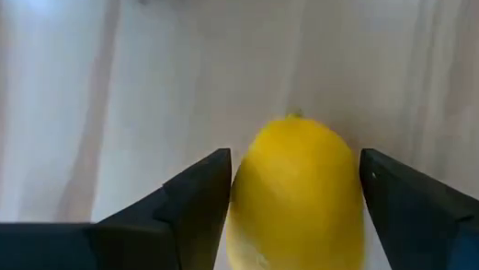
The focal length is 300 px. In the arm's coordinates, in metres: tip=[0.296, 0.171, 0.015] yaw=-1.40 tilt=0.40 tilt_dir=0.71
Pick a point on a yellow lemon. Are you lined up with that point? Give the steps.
Yellow lemon: at (295, 228)
Going straight down, the gripper lands at: (299, 164)
Offset right in the image ≈ 0.000 m
Offset up in the image ≈ -0.017 m
Image right, in the arm's axes = (cos(yaw), sin(yaw)) = (cos(-1.40), sin(-1.40)) = (0.170, -0.985)
Image up, in the arm's axes = (-sin(yaw), cos(yaw)) = (0.985, 0.170)
Move = offset right × image right + offset up × image up = 0.000 × (0.170, -0.985) + (-0.017) × (0.985, 0.170) = (-0.017, -0.003) m
Target = tip + move = (0.296, 0.171) + (-0.017, -0.003) = (0.279, 0.168) m
Distance to move = √((-0.017)² + (-0.003)²) = 0.017 m
Lined up (within 0.02 m)? 0.017 < 0.02, so yes
